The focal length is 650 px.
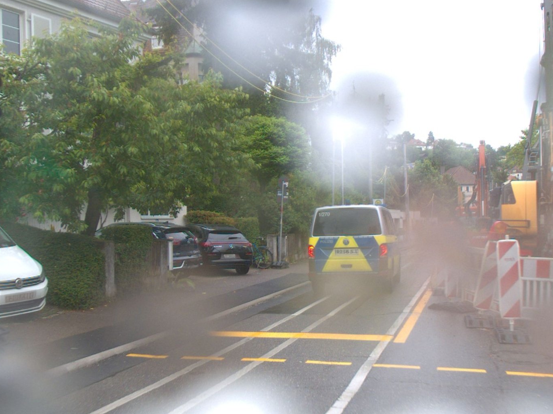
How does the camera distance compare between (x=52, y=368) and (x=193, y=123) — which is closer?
(x=52, y=368)

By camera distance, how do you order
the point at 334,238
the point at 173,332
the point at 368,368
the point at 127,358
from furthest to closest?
the point at 334,238
the point at 173,332
the point at 127,358
the point at 368,368

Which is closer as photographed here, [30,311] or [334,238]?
[30,311]

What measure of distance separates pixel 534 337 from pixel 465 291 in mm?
2981

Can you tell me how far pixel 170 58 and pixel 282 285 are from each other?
6.04 meters

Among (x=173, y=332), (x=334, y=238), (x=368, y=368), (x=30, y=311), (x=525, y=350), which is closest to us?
(x=368, y=368)

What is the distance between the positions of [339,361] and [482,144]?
14.5 metres

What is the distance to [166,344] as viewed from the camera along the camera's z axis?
8.67 meters

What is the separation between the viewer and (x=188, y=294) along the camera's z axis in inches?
559

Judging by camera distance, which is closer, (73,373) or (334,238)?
(73,373)

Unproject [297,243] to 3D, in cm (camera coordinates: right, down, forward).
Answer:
(83, 142, 2634)

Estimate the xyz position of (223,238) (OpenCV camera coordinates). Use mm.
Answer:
(-1566, 891, 19291)

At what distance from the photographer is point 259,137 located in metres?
25.9

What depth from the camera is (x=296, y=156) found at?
86.0ft

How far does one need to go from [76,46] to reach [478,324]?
7936mm

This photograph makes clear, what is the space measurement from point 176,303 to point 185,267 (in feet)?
13.7

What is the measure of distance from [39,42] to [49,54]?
535 millimetres

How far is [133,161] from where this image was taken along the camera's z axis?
1278cm

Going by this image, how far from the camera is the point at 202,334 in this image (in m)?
9.58

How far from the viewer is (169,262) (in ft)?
49.3

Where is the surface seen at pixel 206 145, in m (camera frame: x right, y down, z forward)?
(-1.54, -1.27, 14.35)

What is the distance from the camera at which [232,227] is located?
19.6 metres

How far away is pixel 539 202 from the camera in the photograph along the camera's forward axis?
1363 centimetres
